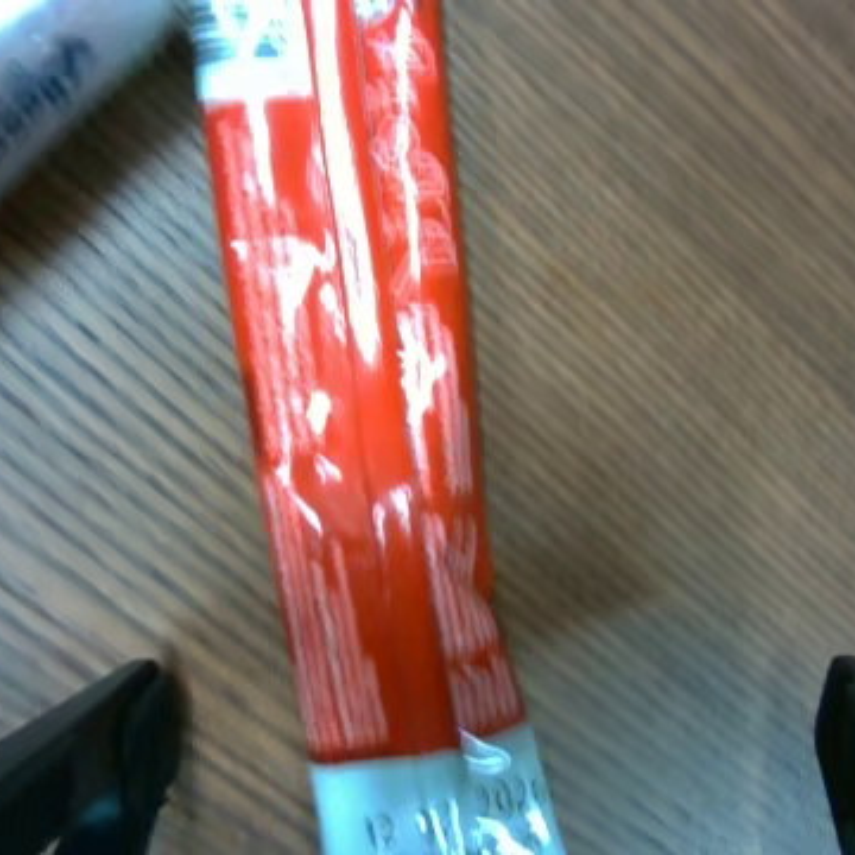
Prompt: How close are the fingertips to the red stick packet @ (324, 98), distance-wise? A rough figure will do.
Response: ~76 mm.

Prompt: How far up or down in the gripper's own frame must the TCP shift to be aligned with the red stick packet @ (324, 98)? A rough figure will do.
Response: 67 mm up.

